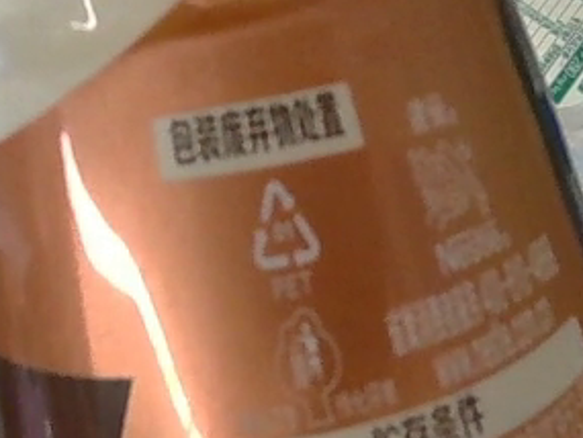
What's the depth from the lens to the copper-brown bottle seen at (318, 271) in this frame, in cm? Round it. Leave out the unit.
5

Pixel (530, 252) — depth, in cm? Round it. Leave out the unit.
6

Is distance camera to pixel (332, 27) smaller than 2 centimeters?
no

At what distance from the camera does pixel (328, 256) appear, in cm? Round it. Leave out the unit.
5

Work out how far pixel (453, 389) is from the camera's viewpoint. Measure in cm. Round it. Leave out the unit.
5

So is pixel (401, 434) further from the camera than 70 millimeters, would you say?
no

